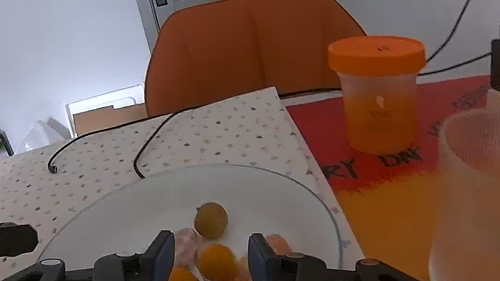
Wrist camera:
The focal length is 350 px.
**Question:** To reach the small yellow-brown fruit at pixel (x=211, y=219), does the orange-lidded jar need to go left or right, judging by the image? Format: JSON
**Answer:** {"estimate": "left"}

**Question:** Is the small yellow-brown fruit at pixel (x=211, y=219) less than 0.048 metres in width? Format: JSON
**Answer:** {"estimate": true}

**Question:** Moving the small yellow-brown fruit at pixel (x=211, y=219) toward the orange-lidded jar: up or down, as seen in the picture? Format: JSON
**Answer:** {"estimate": "up"}

